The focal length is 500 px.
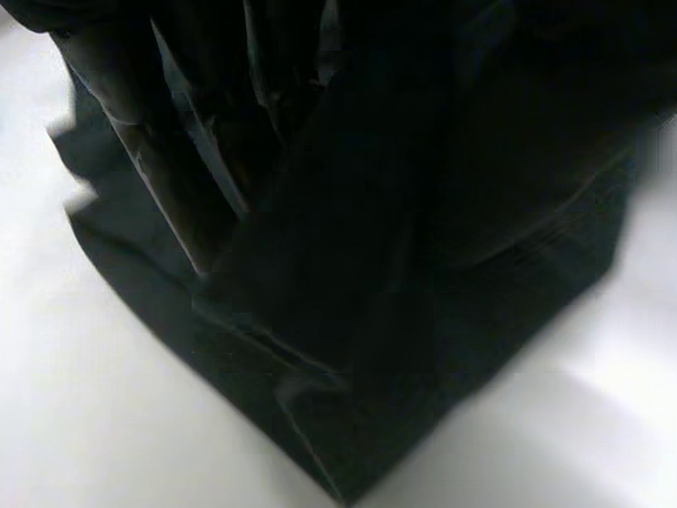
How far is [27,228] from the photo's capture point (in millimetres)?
289

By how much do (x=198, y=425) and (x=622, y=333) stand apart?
0.483ft

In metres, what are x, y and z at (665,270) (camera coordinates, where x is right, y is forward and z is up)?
(0.112, 0.165, -0.006)

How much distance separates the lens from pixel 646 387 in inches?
5.63

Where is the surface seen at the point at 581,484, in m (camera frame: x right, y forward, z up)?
(0.067, 0.131, -0.064)

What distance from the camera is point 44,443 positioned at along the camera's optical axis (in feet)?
0.621

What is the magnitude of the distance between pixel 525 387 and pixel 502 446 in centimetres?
2.0

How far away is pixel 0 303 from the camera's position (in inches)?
9.86

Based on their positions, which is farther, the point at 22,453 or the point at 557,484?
the point at 22,453

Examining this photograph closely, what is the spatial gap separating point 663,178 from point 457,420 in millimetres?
129

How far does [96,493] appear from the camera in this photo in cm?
17.0

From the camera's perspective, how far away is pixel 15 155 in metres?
0.362

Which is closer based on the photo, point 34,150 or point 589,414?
point 589,414

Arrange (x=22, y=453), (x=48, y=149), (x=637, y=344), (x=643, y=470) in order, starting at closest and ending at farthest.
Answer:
(x=643, y=470) → (x=637, y=344) → (x=22, y=453) → (x=48, y=149)

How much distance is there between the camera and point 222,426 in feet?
0.565

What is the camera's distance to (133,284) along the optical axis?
226 mm

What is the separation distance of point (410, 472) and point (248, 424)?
59mm

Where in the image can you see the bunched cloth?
(364, 348)
